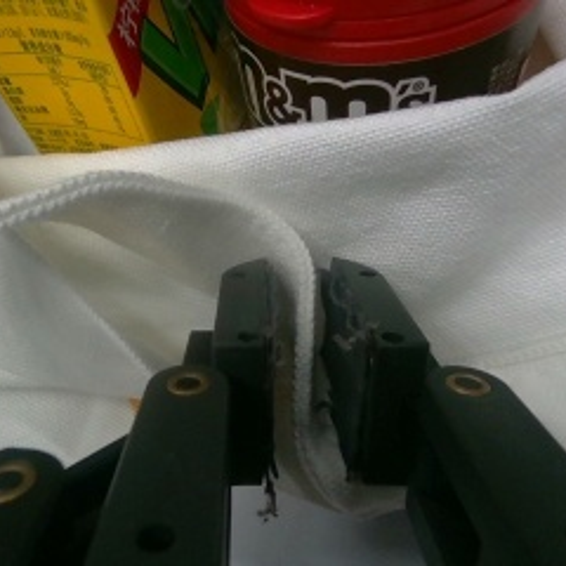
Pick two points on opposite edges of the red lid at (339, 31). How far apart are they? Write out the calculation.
Real size ≈ 4.5 cm
Opposite edges: (241, 31), (498, 31)
Apparent size = 498 - 241 = 257 px
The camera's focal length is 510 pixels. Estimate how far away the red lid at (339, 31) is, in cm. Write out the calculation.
Depth = focal length * real size / apparent size = 510 * 4.5 / 257 = 8.9 cm
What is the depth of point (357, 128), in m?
0.095
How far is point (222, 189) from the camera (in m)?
0.091
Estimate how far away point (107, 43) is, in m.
0.096
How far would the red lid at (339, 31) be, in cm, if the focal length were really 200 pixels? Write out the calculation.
Depth = focal length * real size / apparent size = 200 * 4.5 / 257 = 3.5 cm
